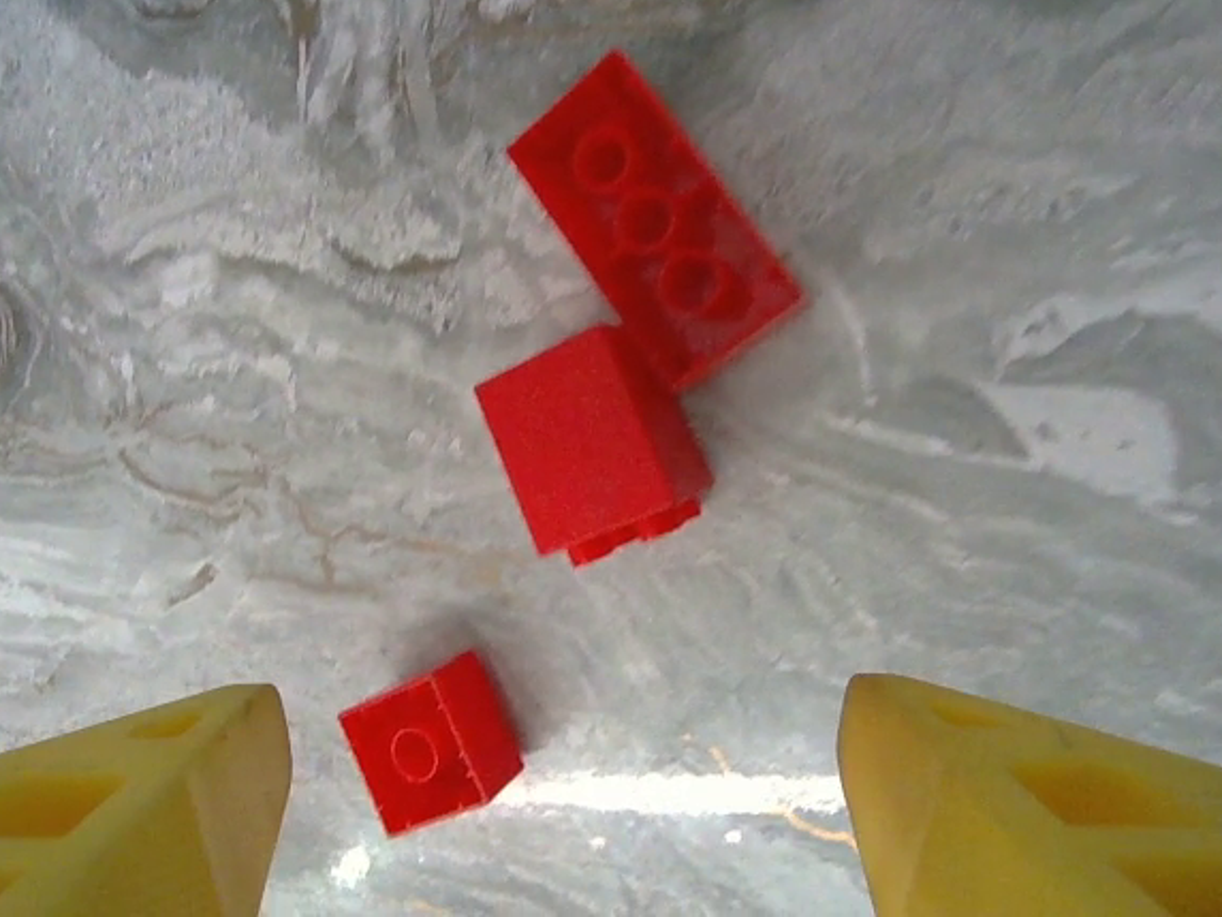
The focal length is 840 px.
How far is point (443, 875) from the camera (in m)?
0.219
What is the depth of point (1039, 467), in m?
0.160
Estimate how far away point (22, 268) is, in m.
0.279
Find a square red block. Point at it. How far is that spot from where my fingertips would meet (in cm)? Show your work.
Where the fingertips would meet: pixel (565, 721), depth: about 9.3 cm
Square red block: pixel (586, 437), depth: about 16.4 cm
Forward = object depth - fingertip depth = 16.4 - 9.3 = 7.1 cm
Right of the fingertips: about 0.5 cm
Down from the fingertips: about -2.9 cm
Straight-line distance = sqrt(forward^2 + right^2 + down^2) = sqrt(7.1^2 + 0.5^2 + (-2.9)^2) = 7.7 cm
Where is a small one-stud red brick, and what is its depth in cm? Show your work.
Location: (430, 742)
Edge pixels: (366, 780), (508, 712)
Size in the image = sqrt((508 - 366)^2 + (780 - 712)^2) = 157 px
Actual size: about 3.7 cm
Depth = focal length * actual size / size in the image = 840 * 3.7 / 157 = 19.8 cm
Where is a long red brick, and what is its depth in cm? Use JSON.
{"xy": [656, 212], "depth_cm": 17.0}
